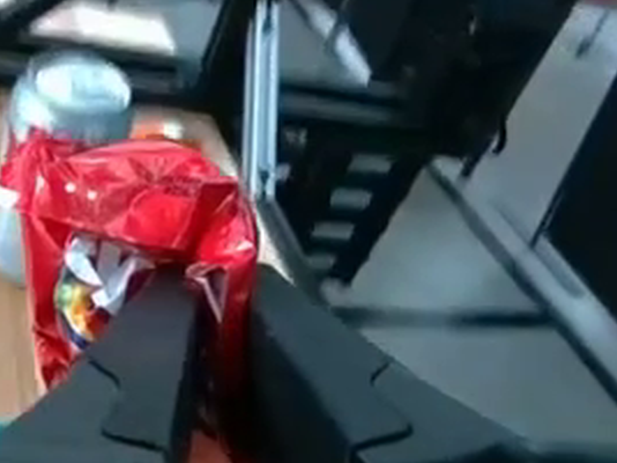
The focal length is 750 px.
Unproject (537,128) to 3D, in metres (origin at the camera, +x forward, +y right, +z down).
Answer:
(2.900, 0.801, -0.379)

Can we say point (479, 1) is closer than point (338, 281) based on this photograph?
Yes

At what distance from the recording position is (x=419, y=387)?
7.4 cm

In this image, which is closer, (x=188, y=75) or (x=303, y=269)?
(x=303, y=269)

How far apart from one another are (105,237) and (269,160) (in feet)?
1.63

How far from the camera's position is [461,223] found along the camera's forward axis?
2.61 metres

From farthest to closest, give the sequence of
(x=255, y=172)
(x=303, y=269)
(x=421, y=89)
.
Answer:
(x=421, y=89) → (x=255, y=172) → (x=303, y=269)

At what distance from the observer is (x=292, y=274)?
0.53 metres

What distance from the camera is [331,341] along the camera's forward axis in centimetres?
8.3

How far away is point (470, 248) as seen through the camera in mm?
2495

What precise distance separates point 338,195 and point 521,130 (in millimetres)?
2256

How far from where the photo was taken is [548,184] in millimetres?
2664

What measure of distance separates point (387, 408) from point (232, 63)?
57.8cm

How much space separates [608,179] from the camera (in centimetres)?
231.0

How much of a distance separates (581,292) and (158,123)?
6.705ft

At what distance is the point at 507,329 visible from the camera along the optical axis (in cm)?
223.3

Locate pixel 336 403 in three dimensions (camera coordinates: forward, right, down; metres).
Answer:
(0.070, 0.002, 0.015)

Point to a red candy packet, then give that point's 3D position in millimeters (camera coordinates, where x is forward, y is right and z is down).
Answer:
[128, 241], at (100, -24, 1)
